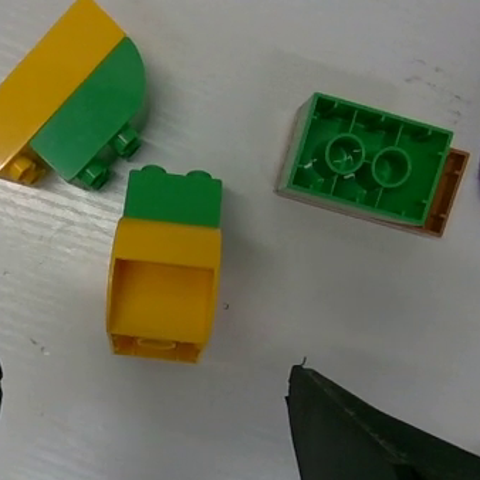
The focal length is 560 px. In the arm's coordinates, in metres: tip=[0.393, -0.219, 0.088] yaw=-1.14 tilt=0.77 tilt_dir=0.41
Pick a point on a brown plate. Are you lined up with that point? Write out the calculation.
Brown plate: at (443, 203)
Going straight down, the gripper lands at: (143, 350)
Offset right in the picture ≈ 0.110 m
Offset up in the picture ≈ 0.052 m
Picture right, in the arm's axes = (cos(yaw), sin(yaw)) = (cos(-1.14), sin(-1.14)) = (0.418, -0.909)
Picture up, in the arm's axes = (-sin(yaw), cos(yaw)) = (0.909, 0.418)
Move = offset right × picture right + offset up × picture up = 0.110 × (0.418, -0.909) + 0.052 × (0.909, 0.418) = (0.093, -0.078) m
New position = tip + move = (0.393, -0.219) + (0.093, -0.078) = (0.486, -0.297) m
Length of the move = √(0.093² + (-0.078)²) = 0.121 m
Lined up (within 0.02 m)? 0.121 ≥ 0.02, so no
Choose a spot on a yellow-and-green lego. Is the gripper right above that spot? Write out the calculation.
Yellow-and-green lego: at (165, 274)
Going straight down, the gripper lands at: (143, 350)
Offset right in the picture ≈ 0.007 m
Offset up in the picture ≈ 0.027 m
Picture right, in the arm's axes = (cos(yaw), sin(yaw)) = (cos(-1.14), sin(-1.14)) = (0.418, -0.909)
Picture up, in the arm's axes = (-sin(yaw), cos(yaw)) = (0.909, 0.418)
Move = offset right × picture right + offset up × picture up = 0.007 × (0.418, -0.909) + 0.027 × (0.909, 0.418) = (0.027, 0.005) m
New position = tip + move = (0.393, -0.219) + (0.027, 0.005) = (0.420, -0.214) m
Length of the move = √(0.027² + 0.005²) = 0.027 m
Lined up (within 0.02 m)? 0.027 ≥ 0.02, so no
